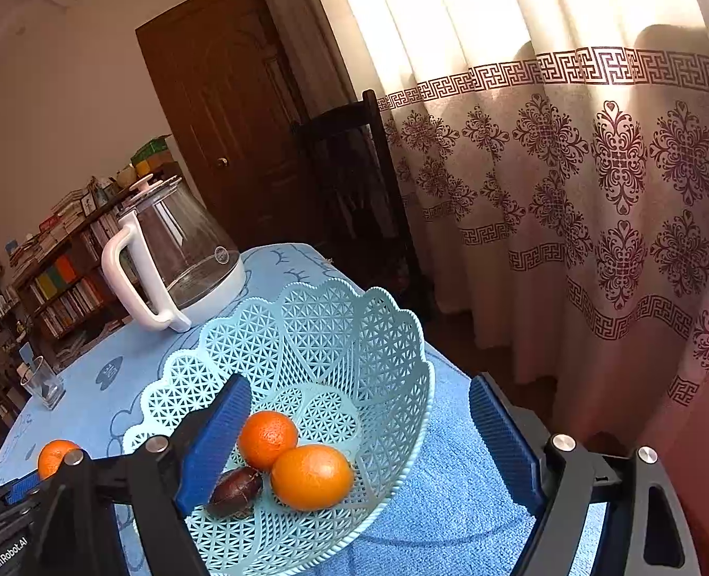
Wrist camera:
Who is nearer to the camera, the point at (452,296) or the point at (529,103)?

point at (529,103)

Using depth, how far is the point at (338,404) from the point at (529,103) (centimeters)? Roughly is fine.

61

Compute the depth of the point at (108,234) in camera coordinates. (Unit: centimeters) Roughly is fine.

155

